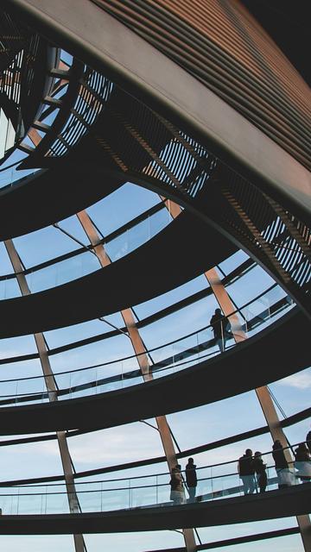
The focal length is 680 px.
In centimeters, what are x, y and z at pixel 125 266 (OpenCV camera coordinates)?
(-92, -28, 2089)

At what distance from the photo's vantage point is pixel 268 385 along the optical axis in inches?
843

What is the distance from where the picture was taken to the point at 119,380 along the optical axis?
78.0 feet

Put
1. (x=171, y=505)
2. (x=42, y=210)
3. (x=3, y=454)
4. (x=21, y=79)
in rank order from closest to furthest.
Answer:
(x=21, y=79) → (x=171, y=505) → (x=42, y=210) → (x=3, y=454)

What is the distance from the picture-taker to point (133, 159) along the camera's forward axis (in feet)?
55.2

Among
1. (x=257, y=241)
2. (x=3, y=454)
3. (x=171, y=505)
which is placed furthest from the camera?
(x=3, y=454)

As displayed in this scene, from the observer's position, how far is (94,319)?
26.4 m

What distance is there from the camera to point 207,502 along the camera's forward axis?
739 inches

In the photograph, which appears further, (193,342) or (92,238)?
(92,238)

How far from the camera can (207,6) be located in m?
7.44

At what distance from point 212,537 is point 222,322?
7781 millimetres

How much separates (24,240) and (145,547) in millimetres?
13801

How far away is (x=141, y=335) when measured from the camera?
26.3 metres

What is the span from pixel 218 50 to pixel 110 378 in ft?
64.4

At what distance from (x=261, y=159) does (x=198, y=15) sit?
5.33 ft

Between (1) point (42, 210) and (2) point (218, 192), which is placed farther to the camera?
(1) point (42, 210)

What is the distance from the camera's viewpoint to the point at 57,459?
28172 millimetres

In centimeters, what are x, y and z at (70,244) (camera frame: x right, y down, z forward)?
(-362, -134, 2880)

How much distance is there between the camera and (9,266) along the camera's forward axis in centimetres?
3006

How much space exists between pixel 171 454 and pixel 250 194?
519 inches

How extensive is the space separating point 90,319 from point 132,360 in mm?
2244

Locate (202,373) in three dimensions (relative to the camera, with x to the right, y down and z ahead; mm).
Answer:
(1352, 2790, 19438)

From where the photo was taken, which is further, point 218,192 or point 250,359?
point 250,359
